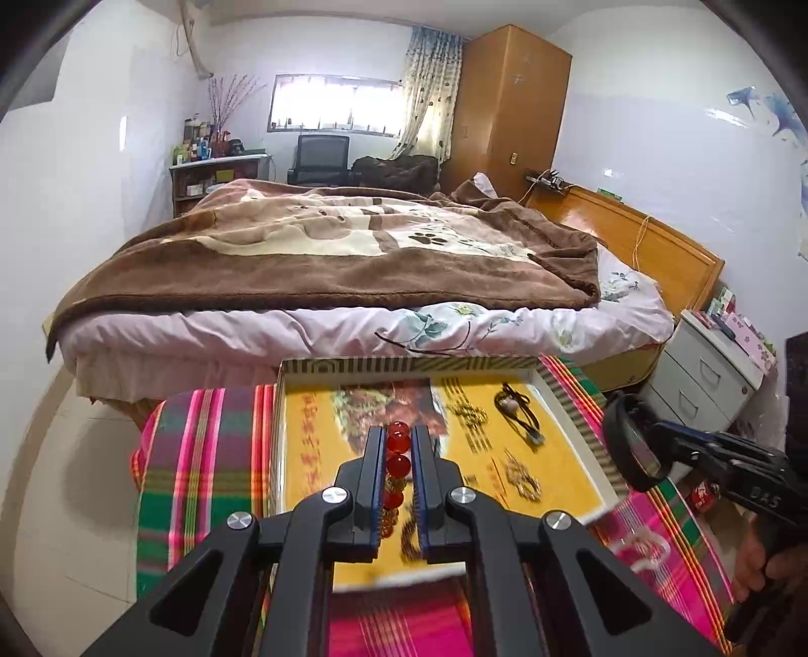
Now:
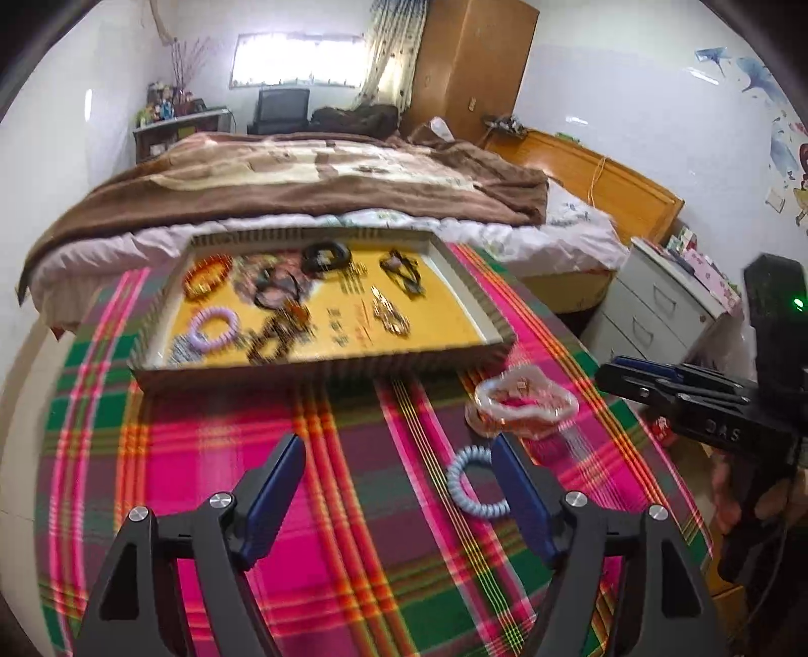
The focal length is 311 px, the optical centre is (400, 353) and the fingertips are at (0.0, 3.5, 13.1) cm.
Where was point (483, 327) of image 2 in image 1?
[598, 482]
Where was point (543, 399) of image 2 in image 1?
[647, 549]
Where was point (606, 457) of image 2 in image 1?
[678, 575]
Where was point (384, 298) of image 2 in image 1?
[512, 457]
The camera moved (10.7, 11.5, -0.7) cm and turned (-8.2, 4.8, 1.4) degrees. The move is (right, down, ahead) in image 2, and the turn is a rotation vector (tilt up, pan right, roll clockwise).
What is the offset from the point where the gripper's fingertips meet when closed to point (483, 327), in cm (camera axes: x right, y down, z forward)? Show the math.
Same point in image 1: (598, 482)
Lens distortion: too large to triangulate
Depth by eye ~ 31.4 cm
Right of the camera ~ 8.6 cm
Down from the camera ~ -2.7 cm
Offset = (right, down, depth) - fingertips = (8.6, -2.7, 31.4) - (0.0, 3.5, 13.1) = (8.6, -6.2, 18.3) cm
Between the fingers? no
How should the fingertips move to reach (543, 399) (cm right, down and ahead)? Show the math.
Same point in image 1: (647, 549)
Lens distortion: too large to triangulate
Depth by eye ~ 22.8 cm
Right of the camera ~ 11.4 cm
Down from the camera ~ 3.6 cm
Offset = (right, down, depth) - fingertips = (11.4, 3.6, 22.8) - (0.0, 3.5, 13.1) = (11.4, 0.1, 9.7) cm
Between the fingers? no
